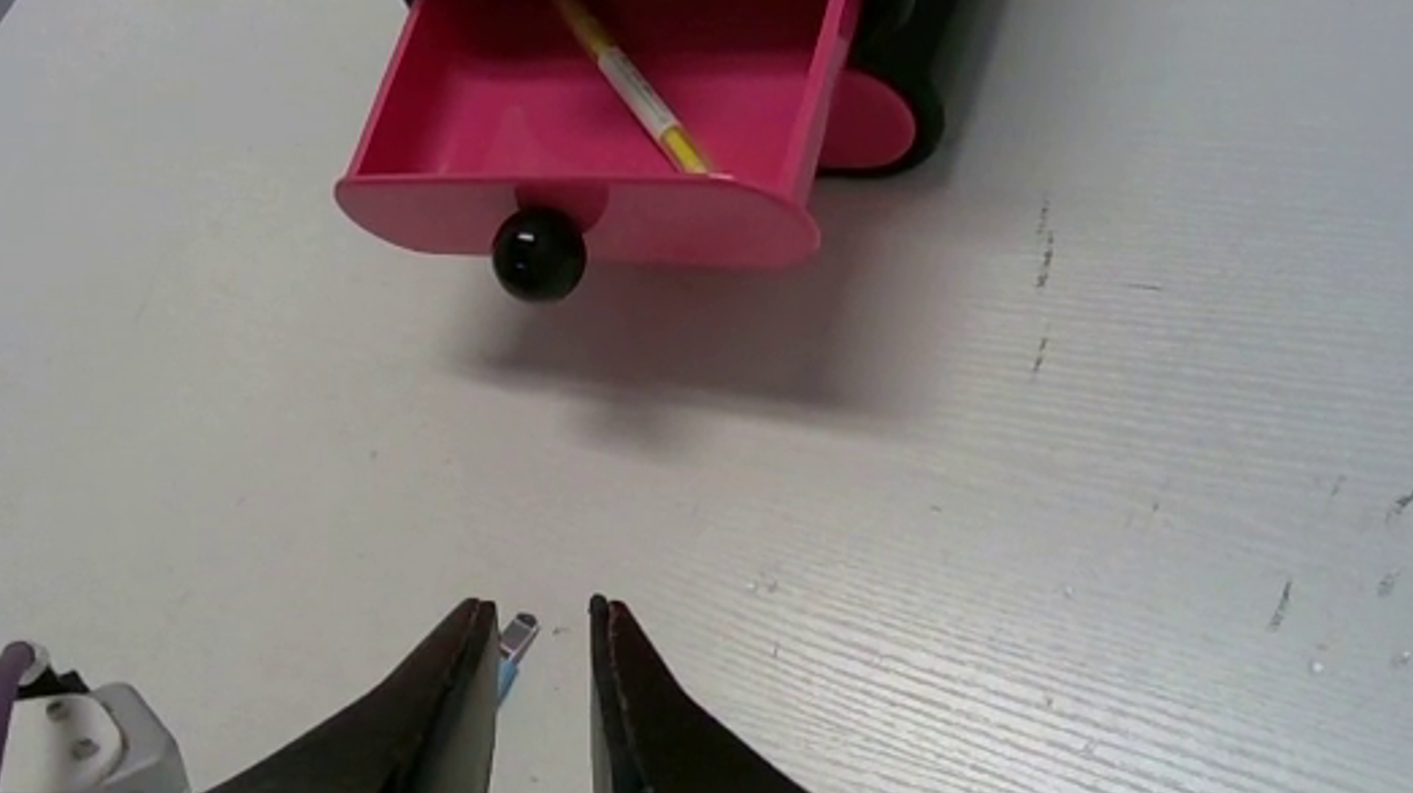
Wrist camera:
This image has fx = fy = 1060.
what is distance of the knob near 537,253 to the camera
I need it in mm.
333 mm
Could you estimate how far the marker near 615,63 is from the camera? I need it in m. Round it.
0.37 m
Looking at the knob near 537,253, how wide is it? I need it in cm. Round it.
3 cm
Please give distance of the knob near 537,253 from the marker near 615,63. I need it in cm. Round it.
9 cm
